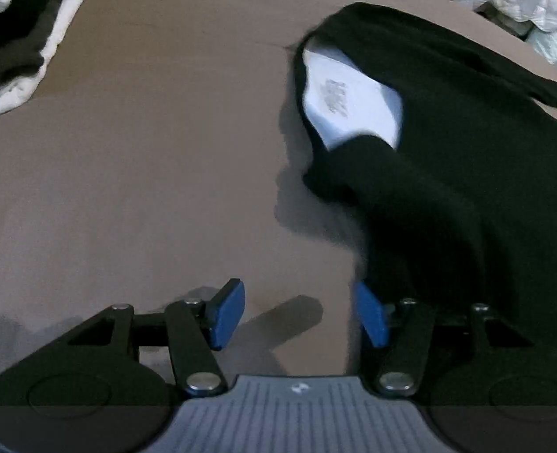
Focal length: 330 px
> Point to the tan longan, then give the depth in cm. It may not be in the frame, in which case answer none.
none
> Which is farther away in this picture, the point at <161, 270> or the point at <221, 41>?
point at <221, 41>
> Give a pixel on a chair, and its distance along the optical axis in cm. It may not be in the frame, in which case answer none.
none
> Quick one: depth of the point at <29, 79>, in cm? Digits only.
21.0
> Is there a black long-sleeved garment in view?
Yes.
